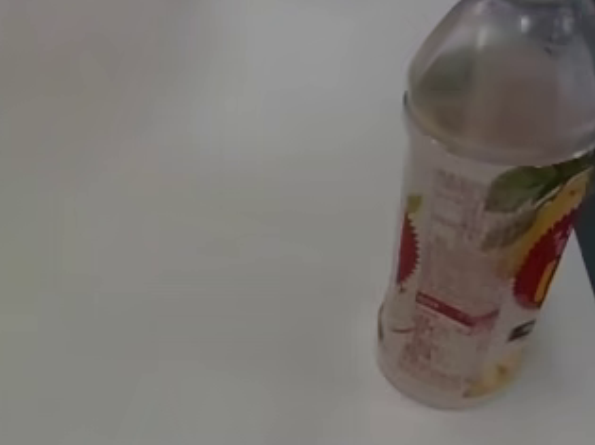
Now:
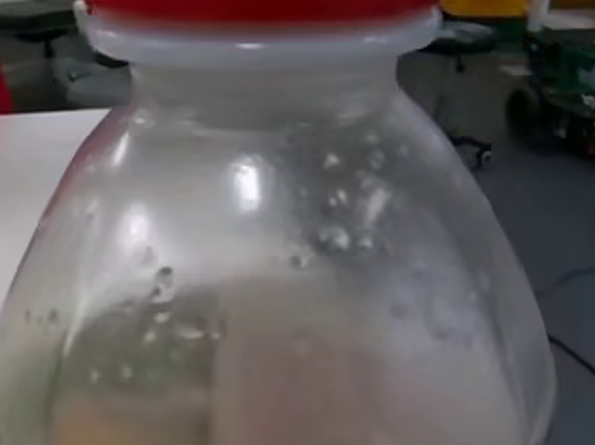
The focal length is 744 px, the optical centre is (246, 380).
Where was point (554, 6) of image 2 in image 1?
out of view
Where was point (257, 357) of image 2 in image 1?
[521, 80]
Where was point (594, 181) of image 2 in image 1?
out of view
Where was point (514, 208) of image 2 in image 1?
out of view
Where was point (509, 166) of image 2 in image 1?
out of view
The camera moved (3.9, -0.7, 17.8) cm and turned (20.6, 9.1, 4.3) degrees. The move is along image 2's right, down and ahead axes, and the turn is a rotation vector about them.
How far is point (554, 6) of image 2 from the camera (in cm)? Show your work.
In image 1: out of view, so can't triangulate
Estimated depth ≈ 377.3 cm
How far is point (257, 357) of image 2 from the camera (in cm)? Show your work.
In image 1: (521, 80)
Lens distortion: small
With the camera's turn undone = (521, 80) rotated by (-20.6, -9.1, -4.3) degrees = (366, 355)
Parallax in x = 366 − 257 = 109 px
Pixels from centre = 366 − 246 = 120 px
Depth = (focal length × move right − pixels from centre × move ahead) / parallax = (744 × 3.9 − 120 × 17.8) / 109 = (2901.6 − 2136) / 109 = 765.6 / 109 = 7.0 cm
